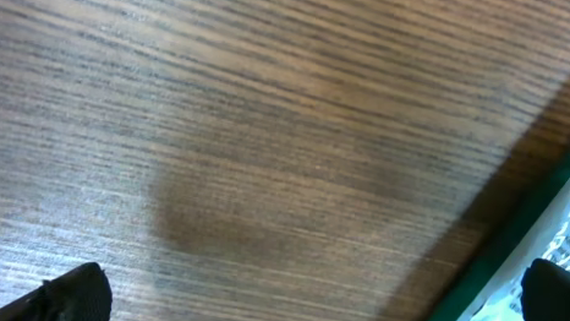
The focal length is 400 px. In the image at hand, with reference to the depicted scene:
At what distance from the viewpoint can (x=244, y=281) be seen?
0.127 meters

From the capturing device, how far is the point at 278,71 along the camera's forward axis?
0.109 metres

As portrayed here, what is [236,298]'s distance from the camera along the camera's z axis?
0.129m

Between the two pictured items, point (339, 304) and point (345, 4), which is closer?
point (345, 4)

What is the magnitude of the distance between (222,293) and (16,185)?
0.067 meters

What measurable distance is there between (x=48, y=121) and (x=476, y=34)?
12.1 centimetres

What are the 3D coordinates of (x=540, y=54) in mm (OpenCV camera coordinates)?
(74, -31, 108)

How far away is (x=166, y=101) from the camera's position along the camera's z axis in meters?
0.111

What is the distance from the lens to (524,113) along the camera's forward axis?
113 mm

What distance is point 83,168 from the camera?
11.7 cm

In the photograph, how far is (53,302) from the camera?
81 millimetres

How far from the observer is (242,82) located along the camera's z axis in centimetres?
11.0

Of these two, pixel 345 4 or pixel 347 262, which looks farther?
pixel 347 262

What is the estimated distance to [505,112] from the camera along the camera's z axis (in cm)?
11.3

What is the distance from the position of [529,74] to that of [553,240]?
0.053 meters

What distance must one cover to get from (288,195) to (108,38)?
6.5cm

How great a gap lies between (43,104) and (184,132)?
1.48 inches

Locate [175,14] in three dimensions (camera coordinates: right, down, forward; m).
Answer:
(-0.029, -0.039, 0.105)

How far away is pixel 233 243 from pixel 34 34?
0.078 metres

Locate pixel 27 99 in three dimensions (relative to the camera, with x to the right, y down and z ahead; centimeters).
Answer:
(-6.9, -1.6, 11.1)
